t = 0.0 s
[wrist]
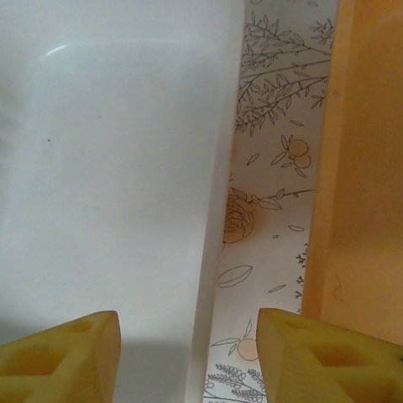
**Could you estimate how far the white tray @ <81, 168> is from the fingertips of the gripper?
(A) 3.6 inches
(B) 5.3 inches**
B

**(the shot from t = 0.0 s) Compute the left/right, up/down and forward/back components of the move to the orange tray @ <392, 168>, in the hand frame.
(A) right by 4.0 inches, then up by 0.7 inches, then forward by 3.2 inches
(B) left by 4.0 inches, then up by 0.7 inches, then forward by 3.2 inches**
A

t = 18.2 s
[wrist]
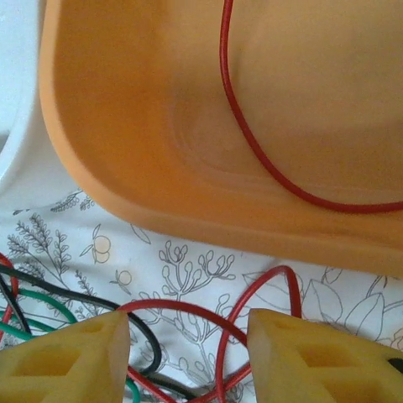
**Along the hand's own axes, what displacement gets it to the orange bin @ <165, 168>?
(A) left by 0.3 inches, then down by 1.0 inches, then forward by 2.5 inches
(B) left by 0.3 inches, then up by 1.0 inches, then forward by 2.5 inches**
B

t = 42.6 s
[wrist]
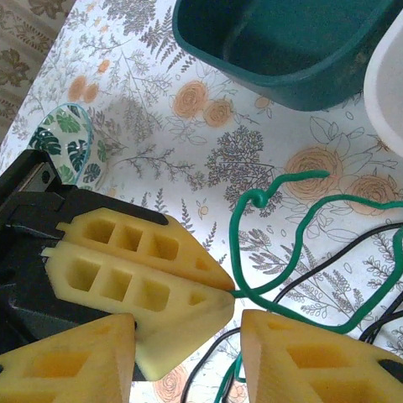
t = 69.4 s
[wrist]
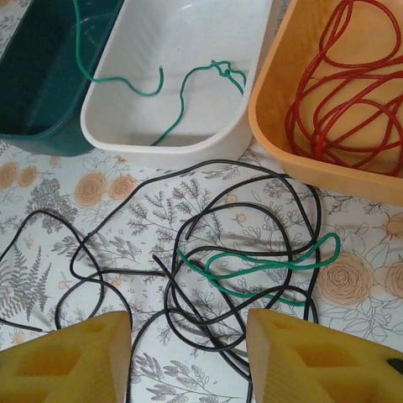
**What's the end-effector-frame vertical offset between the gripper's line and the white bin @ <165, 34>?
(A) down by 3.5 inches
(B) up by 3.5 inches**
B

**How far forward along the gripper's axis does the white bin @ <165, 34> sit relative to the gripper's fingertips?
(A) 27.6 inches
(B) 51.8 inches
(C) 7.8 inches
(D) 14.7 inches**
D

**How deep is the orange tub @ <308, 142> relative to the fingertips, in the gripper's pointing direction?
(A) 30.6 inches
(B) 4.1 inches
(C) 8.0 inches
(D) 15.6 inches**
C

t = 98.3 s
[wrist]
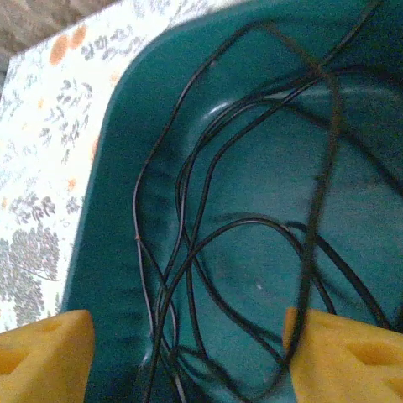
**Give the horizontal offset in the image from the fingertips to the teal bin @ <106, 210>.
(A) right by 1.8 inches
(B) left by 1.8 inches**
B

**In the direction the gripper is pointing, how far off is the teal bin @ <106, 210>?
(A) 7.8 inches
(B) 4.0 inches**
B

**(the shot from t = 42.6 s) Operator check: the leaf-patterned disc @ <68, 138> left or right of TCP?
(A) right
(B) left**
B

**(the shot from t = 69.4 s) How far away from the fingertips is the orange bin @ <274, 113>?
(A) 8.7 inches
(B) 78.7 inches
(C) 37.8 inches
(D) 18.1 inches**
A

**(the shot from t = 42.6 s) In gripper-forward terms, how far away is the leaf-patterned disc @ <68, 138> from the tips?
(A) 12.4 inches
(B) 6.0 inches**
A

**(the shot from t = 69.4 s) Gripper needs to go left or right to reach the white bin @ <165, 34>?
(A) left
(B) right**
A

